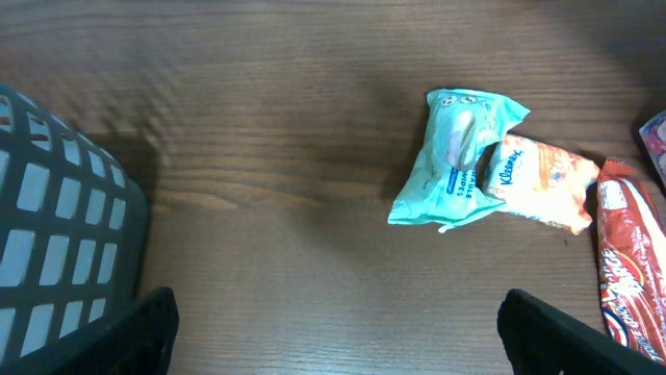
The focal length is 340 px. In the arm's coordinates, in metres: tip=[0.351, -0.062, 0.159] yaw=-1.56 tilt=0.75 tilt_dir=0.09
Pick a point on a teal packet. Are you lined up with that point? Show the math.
Teal packet: at (440, 198)
Where the gripper would land, going straight down: (349, 296)
Error right in the image ≈ 0.063 m
Error up in the image ≈ 0.064 m
Image right, in the arm's axes = (cos(yaw), sin(yaw)) = (cos(-1.56), sin(-1.56)) = (0.011, -1.000)
Image up, in the arm's axes = (-sin(yaw), cos(yaw)) = (1.000, 0.011)
Move = error right * image right + error up * image up = 0.063 * (0.011, -1.000) + 0.064 * (1.000, 0.011) = (0.065, -0.062) m
Target = tip + move = (0.351, -0.062) + (0.065, -0.062) = (0.416, -0.124) m
Distance to move = sqrt(0.065^2 + (-0.062)^2) = 0.090 m
Lined up (within 0.02 m)? 0.090 >= 0.02, so no
